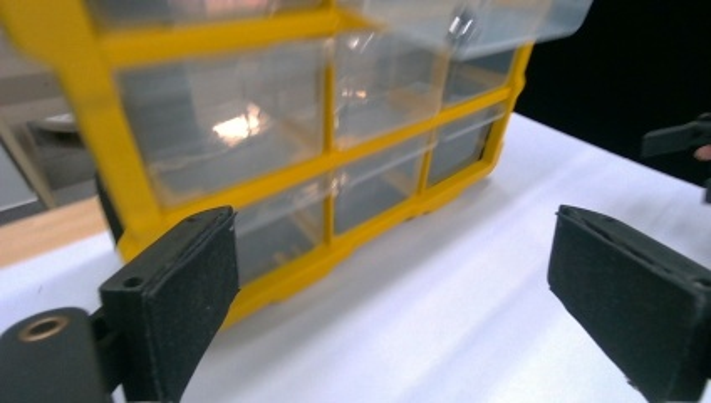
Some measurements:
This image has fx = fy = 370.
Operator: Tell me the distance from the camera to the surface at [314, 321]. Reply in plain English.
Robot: From the lens, the surface at [314, 321] is about 296 millimeters away.
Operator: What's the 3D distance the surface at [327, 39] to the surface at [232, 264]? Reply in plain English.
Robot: The surface at [232, 264] lies at a distance from the surface at [327, 39] of about 166 millimeters.
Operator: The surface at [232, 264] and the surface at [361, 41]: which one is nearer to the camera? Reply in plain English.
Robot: Of the surface at [232, 264] and the surface at [361, 41], the shallower in depth is the surface at [232, 264].
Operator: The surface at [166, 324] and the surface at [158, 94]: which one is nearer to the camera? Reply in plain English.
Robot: Between the surface at [166, 324] and the surface at [158, 94], the lens is nearest to the surface at [166, 324].
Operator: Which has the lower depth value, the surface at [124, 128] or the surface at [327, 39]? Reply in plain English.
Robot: Of the surface at [124, 128] and the surface at [327, 39], the one in front from the camera's view is the surface at [124, 128].
